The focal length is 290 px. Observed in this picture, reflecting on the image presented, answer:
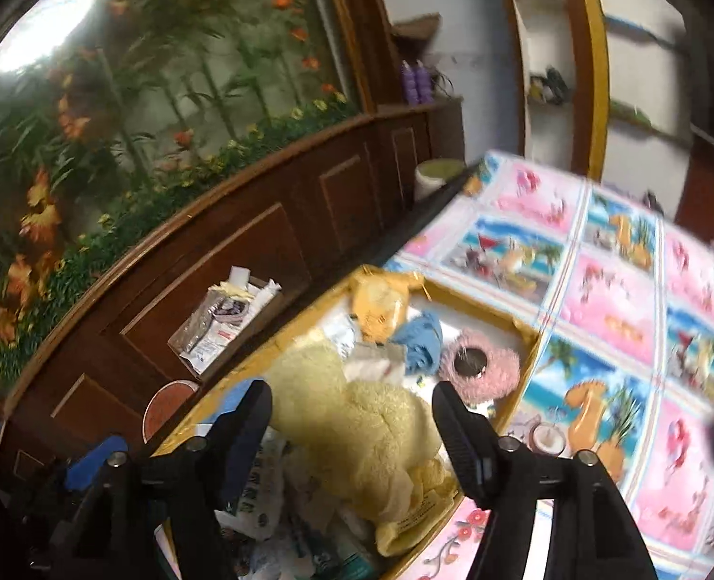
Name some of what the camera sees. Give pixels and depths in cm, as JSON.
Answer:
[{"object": "tray", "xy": [498, 409], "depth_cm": 17.0}, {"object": "cardboard box", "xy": [225, 319], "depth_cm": 68.4}, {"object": "yellow-rimmed shallow box", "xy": [527, 336], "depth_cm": 19.2}, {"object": "yellow towel", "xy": [355, 424], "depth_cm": 11.7}]

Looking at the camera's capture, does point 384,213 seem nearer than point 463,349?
No

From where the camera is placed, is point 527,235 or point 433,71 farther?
point 433,71

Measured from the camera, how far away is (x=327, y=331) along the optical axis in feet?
0.825

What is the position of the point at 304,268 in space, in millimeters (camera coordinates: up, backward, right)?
(86, -1144, -205)

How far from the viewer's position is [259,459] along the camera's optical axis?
0.507 ft

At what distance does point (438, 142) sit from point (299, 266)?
2.982ft

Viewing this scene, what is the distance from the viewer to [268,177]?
877 millimetres

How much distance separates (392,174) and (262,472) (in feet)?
4.433

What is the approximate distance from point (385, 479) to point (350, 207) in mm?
1189

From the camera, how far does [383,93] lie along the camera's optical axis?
1193 mm

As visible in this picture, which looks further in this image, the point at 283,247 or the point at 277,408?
the point at 283,247

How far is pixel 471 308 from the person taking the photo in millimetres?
225

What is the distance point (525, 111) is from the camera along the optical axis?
3.113 ft

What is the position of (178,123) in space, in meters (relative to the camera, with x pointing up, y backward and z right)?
(0.508, -0.657, -0.525)

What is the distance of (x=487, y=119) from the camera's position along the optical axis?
4.148 feet

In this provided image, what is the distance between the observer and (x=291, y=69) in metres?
0.854

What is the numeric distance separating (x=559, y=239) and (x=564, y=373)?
0.197 metres
